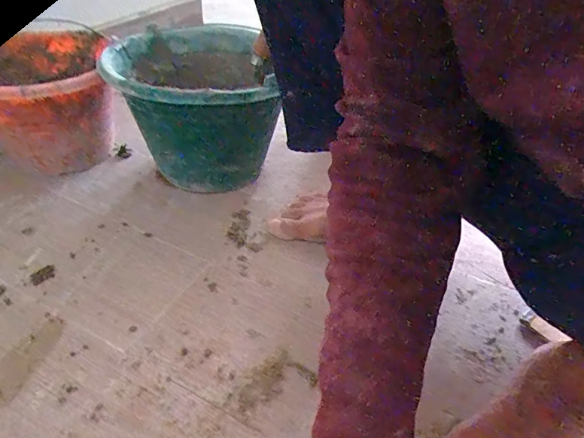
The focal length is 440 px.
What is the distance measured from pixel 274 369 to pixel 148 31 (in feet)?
1.782

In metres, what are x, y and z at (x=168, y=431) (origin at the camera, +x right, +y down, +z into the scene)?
(-0.107, 0.185, 0.381)

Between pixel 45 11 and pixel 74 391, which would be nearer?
pixel 74 391

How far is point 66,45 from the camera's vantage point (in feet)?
2.238

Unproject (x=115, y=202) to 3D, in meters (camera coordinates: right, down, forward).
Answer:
(-0.250, -0.023, 0.619)

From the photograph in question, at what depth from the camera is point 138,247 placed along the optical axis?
0.562 meters

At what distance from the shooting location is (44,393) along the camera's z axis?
0.401 meters

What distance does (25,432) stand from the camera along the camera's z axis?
37.3 centimetres

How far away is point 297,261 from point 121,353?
0.217 meters

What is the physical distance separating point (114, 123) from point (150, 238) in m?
0.236

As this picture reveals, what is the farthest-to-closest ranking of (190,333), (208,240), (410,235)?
(208,240), (190,333), (410,235)

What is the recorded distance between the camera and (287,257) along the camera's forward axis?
0.539 meters

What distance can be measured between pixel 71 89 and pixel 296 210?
1.041 ft

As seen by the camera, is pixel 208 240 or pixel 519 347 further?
pixel 208 240

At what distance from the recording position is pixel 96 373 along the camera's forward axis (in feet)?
1.367

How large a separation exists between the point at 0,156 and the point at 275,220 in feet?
1.336

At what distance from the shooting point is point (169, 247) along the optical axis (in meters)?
0.575

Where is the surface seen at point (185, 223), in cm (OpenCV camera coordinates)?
(-15.1, 0.6, 62.1)

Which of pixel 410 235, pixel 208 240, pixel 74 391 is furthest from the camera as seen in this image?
pixel 208 240

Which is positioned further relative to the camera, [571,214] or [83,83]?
[83,83]

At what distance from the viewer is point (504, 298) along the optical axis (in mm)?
517

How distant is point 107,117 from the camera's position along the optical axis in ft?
2.194

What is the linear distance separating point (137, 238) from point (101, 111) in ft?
0.681
